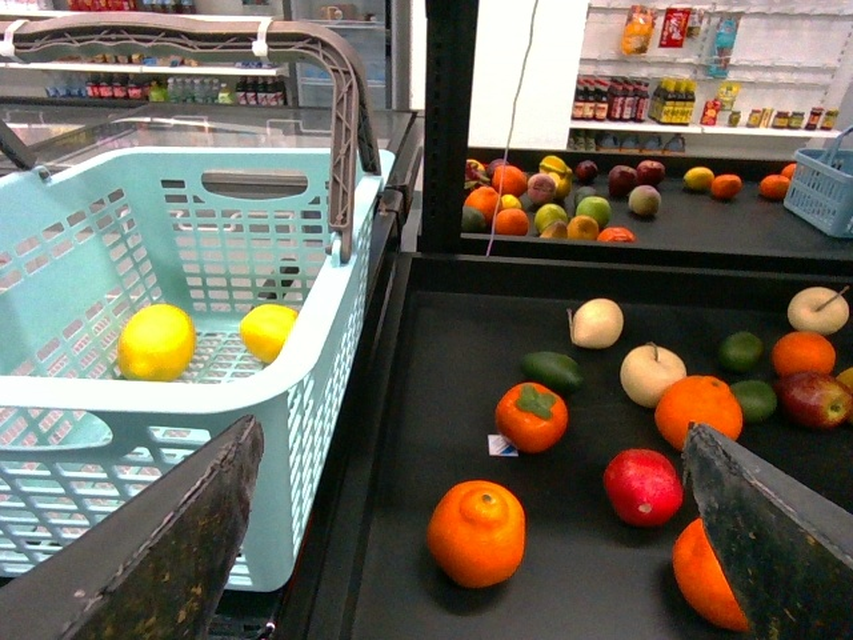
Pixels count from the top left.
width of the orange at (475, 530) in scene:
9 centimeters.
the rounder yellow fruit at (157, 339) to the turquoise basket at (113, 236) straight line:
11 centimeters.
